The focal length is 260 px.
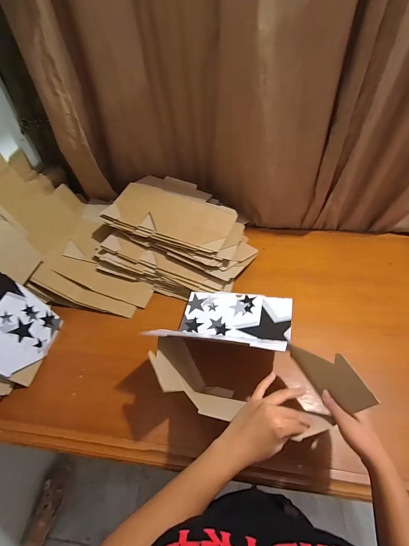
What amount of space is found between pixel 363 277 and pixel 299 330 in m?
0.276

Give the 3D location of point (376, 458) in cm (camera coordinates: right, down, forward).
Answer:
(23.4, 25.2, 35.7)

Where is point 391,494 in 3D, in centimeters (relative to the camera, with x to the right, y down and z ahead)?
(23.7, 28.1, 33.1)

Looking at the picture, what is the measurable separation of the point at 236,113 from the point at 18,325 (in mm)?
784

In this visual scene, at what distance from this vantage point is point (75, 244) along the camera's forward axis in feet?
2.815

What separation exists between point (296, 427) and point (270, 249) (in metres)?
0.647

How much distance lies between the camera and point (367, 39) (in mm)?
539

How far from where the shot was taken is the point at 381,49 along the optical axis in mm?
542

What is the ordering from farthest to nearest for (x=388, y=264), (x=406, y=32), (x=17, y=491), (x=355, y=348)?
(x=17, y=491), (x=388, y=264), (x=355, y=348), (x=406, y=32)

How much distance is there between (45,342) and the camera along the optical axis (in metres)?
0.684

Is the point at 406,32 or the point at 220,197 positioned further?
the point at 220,197

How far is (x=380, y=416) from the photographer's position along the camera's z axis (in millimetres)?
630

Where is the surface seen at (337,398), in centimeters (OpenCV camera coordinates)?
(21.7, 20.4, 42.6)

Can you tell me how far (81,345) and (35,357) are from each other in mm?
107

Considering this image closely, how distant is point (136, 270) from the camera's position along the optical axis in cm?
81.4

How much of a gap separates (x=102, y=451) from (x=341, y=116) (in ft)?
3.125

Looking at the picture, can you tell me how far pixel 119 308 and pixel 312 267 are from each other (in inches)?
24.91

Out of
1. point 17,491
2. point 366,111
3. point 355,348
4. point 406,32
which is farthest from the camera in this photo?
point 17,491

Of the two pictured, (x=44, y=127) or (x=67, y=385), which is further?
(x=44, y=127)

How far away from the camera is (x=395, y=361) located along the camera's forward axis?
0.676 m

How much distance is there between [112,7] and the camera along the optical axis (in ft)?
2.008

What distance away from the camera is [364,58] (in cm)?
56.1

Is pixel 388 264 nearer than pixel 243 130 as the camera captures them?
No
